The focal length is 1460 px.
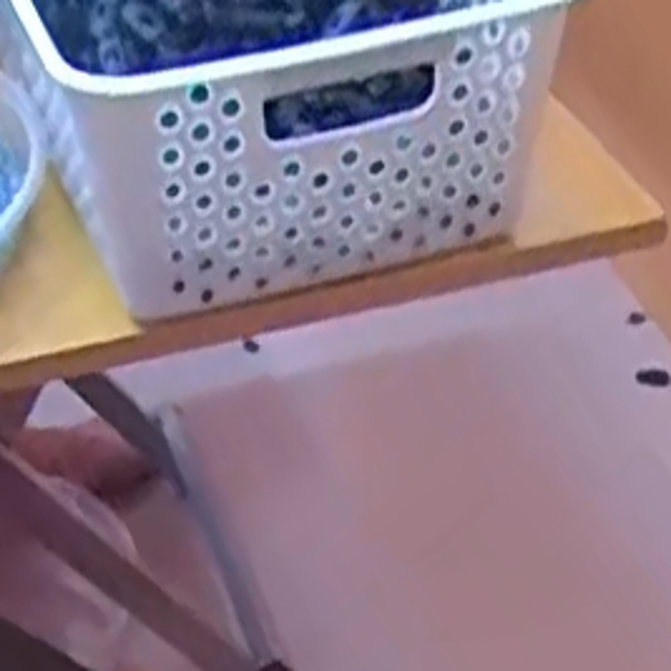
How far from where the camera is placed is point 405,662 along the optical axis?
134.6 cm

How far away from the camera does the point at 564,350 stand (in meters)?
1.31

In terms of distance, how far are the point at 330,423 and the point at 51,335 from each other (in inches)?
28.99

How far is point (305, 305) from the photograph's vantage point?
1.944 feet

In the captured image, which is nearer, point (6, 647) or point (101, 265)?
point (101, 265)

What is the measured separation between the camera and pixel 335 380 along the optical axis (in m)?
1.29

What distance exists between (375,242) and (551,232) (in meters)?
0.09

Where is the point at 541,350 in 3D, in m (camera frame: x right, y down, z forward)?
(0.181, 0.014, 1.306)

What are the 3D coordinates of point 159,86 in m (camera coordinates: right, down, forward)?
(-0.059, -0.083, 0.496)

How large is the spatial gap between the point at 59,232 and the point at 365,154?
5.37 inches

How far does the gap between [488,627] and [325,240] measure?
0.86 meters

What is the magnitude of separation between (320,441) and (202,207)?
0.79 m

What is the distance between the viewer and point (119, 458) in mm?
1307

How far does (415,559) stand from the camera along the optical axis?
1344 mm

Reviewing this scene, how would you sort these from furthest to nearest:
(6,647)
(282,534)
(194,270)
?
(282,534)
(6,647)
(194,270)

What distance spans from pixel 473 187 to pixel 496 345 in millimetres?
722

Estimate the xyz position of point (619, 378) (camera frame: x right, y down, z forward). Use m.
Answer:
(0.250, 0.039, 1.313)

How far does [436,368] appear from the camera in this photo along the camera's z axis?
1302 millimetres

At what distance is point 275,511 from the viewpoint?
1308 mm

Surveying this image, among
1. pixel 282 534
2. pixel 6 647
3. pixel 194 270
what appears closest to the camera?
pixel 194 270

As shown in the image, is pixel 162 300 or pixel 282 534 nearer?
pixel 162 300

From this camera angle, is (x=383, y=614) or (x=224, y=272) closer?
(x=224, y=272)

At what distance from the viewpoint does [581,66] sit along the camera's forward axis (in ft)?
4.57
